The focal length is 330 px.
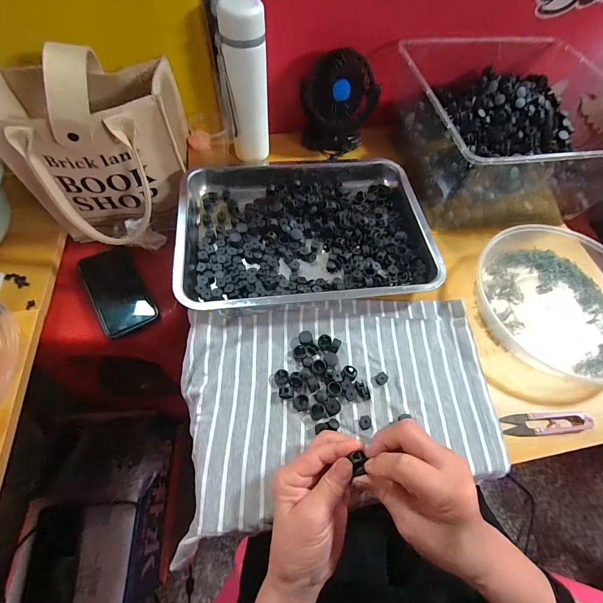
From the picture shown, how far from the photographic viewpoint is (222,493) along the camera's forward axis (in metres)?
0.328

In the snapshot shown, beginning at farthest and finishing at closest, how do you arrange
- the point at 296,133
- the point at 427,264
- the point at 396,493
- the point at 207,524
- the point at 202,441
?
the point at 296,133 > the point at 427,264 > the point at 202,441 > the point at 207,524 > the point at 396,493

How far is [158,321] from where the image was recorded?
0.532m

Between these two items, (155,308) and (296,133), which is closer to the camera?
(155,308)

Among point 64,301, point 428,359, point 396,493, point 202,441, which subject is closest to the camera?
point 396,493

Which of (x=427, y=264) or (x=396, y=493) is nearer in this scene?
(x=396, y=493)

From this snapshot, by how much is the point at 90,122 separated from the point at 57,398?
0.547 meters

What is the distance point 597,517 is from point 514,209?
843 mm

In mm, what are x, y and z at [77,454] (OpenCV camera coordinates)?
(-424, 289, 616)

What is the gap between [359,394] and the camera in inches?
14.87

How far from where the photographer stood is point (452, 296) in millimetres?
456

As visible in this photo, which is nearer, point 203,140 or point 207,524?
point 207,524

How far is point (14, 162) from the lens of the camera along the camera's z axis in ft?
1.422

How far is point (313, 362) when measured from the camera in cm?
39.1

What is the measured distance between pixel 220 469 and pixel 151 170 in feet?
1.371

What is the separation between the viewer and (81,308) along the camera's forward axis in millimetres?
512

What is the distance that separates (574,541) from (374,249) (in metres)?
0.899

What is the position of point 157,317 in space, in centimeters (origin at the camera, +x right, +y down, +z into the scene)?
(-23.0, 2.6, 51.9)

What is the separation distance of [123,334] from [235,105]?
0.378 m

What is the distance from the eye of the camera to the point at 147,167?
1.563 ft

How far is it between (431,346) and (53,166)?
549 millimetres

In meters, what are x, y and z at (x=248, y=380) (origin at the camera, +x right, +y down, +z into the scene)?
(-0.062, 0.093, 0.384)

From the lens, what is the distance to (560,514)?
80.2 centimetres
